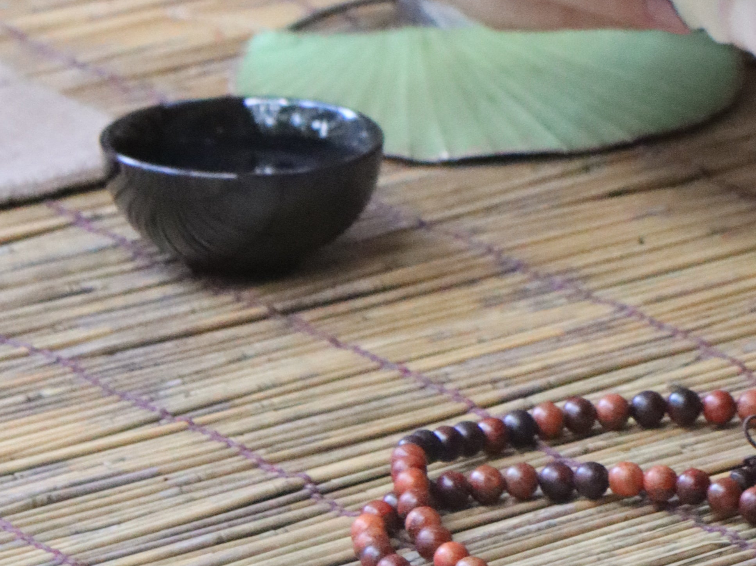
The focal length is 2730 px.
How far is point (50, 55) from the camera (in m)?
0.785
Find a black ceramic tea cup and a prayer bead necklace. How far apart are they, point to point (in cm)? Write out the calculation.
Black ceramic tea cup: pixel (242, 177), depth ≈ 64.4 cm
Prayer bead necklace: pixel (728, 500), depth ≈ 56.9 cm
Gap in the image plane ≈ 13.5 cm
Depth gap = 64.4 - 56.9 = 7.5 cm
Distance = sqrt(gap in the image plane^2 + depth gap^2) = sqrt(13.5^2 + 7.5^2) = 15.4 cm
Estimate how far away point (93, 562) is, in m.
0.558
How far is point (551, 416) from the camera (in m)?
0.601
